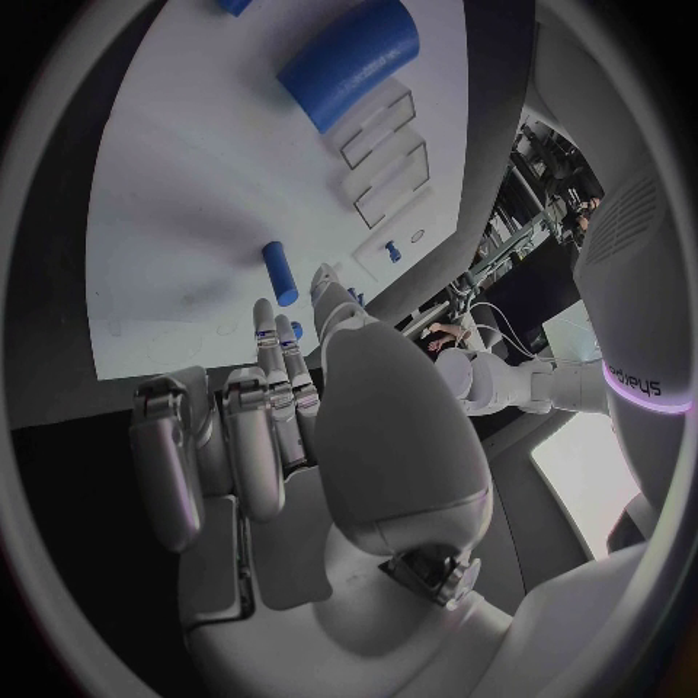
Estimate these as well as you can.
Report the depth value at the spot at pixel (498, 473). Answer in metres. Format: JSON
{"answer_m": 1.738}
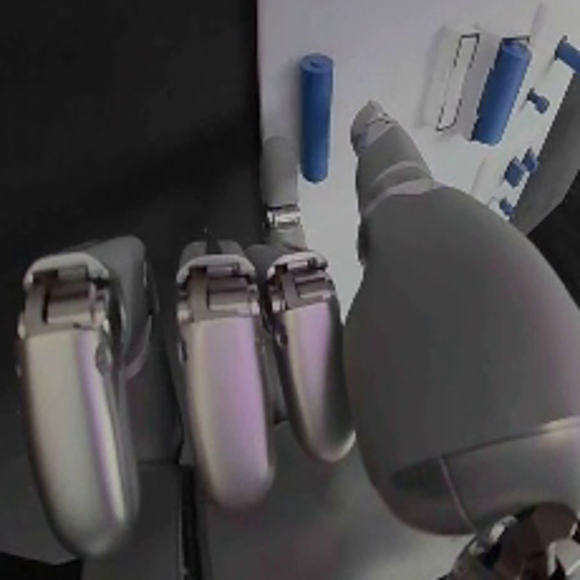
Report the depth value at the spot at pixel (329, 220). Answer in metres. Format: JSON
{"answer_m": 0.214}
